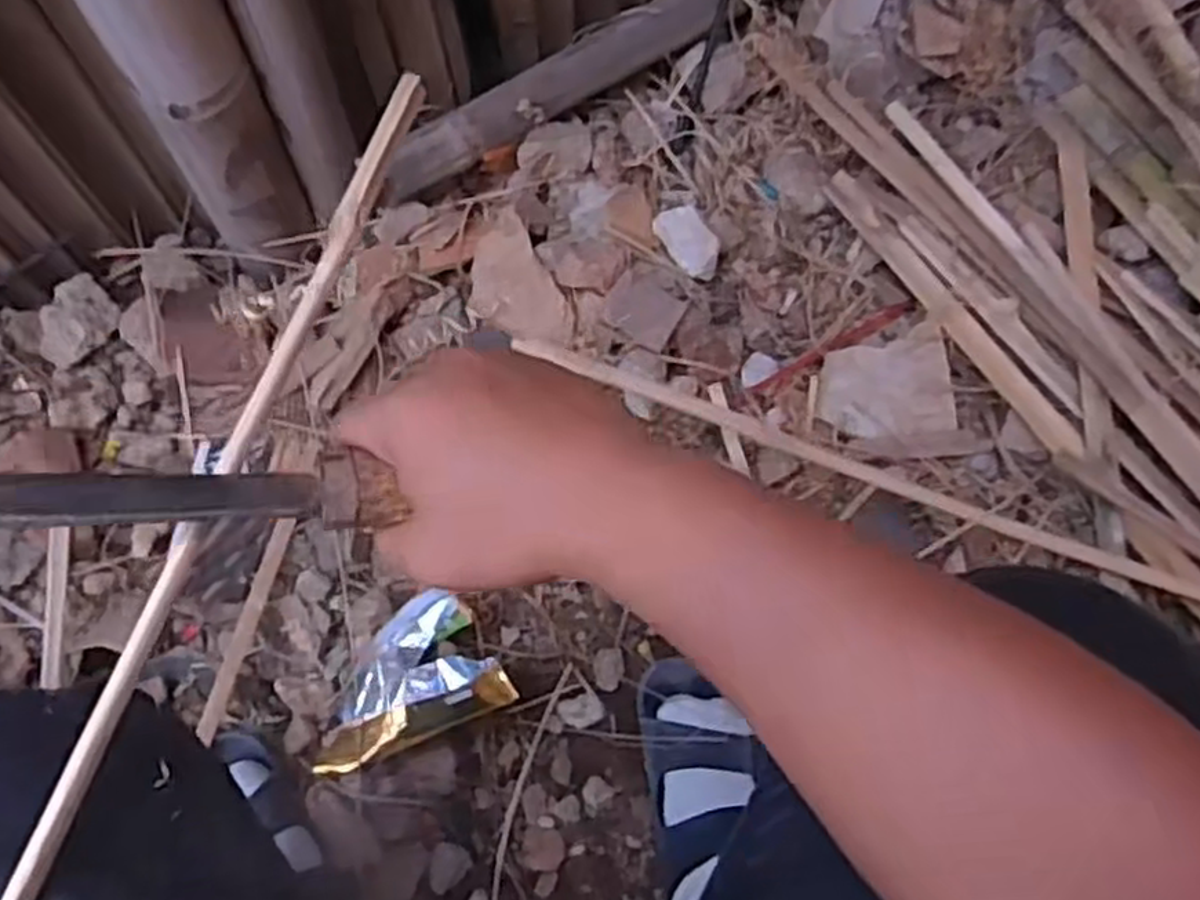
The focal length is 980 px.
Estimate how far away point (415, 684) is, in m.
0.70
